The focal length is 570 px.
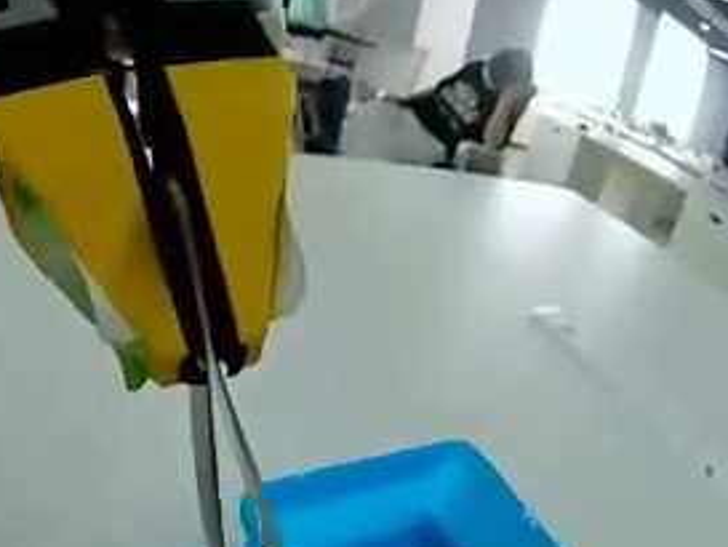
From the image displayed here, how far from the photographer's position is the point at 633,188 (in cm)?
283.6

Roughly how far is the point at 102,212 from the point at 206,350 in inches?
1.15

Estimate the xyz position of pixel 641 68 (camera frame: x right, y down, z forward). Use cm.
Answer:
(276.0, -203.7, 479.9)

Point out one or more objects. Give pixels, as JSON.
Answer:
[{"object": "tweezers", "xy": [209, 489]}]

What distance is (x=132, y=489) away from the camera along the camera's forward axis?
0.784ft

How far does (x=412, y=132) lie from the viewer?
2.26 m

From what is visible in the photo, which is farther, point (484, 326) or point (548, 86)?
point (548, 86)

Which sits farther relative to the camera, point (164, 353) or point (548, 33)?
point (548, 33)

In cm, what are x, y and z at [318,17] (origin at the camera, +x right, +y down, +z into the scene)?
(-12.3, -87.5, 178.3)

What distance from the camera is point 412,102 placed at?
2425 millimetres

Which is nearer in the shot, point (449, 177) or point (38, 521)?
point (38, 521)

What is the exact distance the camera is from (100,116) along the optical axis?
0.09 m

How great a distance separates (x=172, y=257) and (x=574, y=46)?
201.30 inches

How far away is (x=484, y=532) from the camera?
243mm

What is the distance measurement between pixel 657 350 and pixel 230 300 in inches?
23.54

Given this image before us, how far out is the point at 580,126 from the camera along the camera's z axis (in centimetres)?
303.1

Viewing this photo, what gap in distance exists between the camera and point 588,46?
14.652ft

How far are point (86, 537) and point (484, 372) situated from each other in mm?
309
